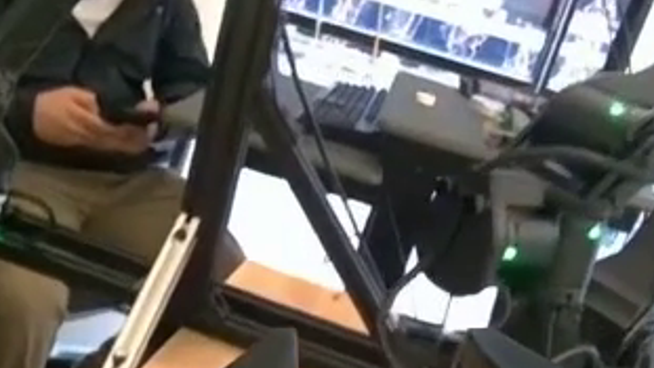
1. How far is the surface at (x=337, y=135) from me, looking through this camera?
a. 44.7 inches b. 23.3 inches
a.
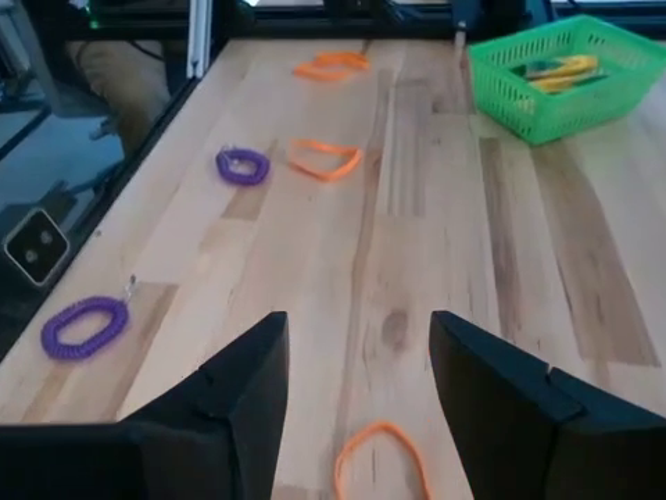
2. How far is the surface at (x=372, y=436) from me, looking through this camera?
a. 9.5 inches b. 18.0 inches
a.
